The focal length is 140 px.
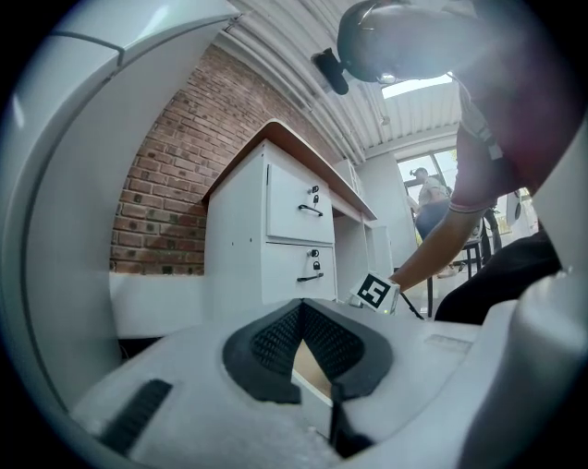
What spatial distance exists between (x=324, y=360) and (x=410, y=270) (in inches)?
12.63

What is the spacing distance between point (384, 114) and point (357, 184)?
1.343 metres

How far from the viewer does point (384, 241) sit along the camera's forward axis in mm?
1556

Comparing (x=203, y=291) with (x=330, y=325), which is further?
(x=203, y=291)

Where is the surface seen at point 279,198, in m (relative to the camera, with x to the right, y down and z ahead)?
(-0.034, -0.084, 0.323)

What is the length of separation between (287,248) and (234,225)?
167mm

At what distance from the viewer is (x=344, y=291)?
37.43 inches

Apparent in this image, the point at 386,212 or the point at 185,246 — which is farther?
the point at 386,212

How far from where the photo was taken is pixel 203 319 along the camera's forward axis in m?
0.564

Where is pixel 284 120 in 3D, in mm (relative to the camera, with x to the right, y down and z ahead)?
(-117, -1320, 1349)

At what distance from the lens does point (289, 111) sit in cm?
148.6

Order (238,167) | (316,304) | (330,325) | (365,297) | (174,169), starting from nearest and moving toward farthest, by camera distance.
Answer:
1. (330,325)
2. (316,304)
3. (365,297)
4. (238,167)
5. (174,169)

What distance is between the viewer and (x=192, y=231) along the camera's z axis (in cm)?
61.5

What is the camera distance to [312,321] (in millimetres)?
91

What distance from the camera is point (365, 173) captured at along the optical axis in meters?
2.917

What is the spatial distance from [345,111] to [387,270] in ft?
8.913

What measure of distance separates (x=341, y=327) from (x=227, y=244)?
1.291 feet

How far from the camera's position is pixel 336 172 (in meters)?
0.494

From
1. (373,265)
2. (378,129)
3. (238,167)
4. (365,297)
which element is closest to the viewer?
(365,297)

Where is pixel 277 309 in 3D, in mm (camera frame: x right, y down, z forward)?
(-11, 52, 89)

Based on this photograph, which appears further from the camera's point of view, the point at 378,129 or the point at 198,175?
the point at 378,129

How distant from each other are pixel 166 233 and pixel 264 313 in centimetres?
71.7

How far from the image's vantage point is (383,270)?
1539mm
